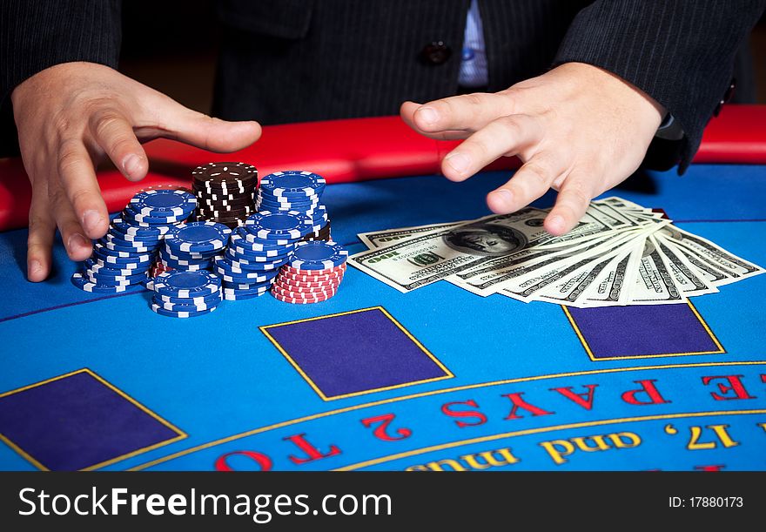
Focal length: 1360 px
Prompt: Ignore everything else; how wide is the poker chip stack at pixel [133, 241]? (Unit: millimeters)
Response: 36 mm.

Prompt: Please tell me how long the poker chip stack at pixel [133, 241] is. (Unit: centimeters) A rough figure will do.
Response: 9 cm.

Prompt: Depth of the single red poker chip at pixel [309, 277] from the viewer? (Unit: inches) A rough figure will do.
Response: 32 in.

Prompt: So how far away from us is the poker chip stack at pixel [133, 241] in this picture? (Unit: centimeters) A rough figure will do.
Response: 84 cm.

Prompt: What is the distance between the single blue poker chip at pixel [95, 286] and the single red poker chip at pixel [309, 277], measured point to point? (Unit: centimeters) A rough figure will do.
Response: 13 cm.

